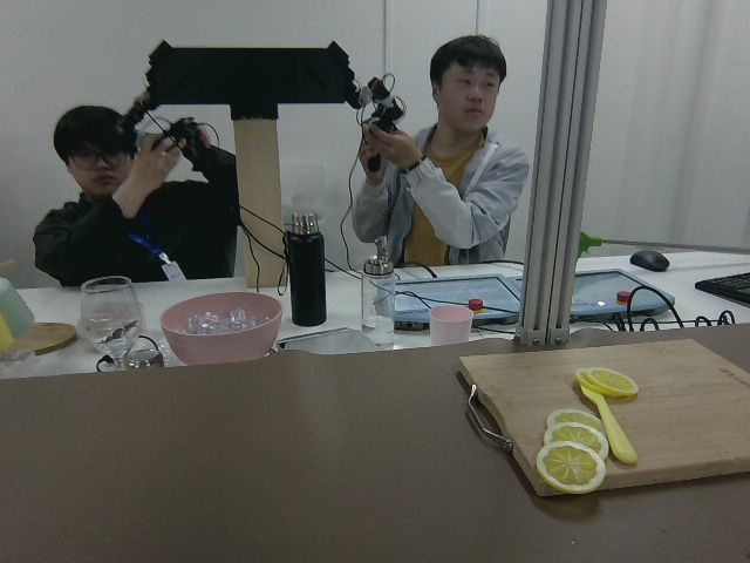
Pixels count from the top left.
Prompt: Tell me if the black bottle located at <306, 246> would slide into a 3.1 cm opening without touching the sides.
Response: No

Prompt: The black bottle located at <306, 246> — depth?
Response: 94.3 cm

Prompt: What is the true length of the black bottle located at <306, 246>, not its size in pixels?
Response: 19.7 cm

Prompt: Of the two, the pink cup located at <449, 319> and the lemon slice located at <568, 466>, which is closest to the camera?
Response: The lemon slice

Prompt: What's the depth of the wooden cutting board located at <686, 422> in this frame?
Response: 50.8 cm

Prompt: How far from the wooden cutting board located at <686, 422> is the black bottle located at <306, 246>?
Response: 62.8 cm

